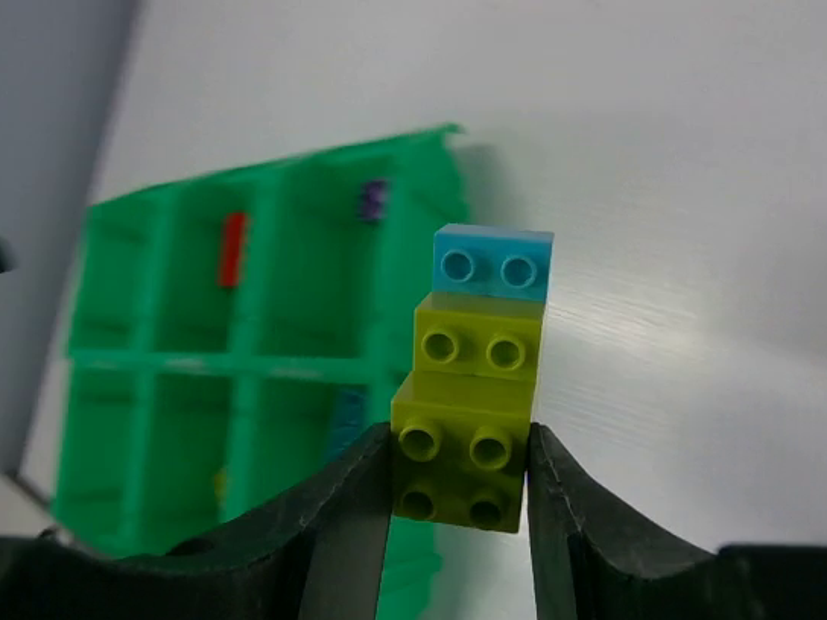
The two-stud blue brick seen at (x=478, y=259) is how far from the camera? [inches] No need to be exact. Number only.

6

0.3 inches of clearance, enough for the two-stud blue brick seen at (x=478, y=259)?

no

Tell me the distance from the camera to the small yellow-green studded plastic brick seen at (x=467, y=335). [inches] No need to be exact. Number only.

6

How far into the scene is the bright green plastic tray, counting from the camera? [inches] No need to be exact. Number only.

16

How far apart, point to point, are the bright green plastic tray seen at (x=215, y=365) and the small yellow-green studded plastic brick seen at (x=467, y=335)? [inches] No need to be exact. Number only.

13

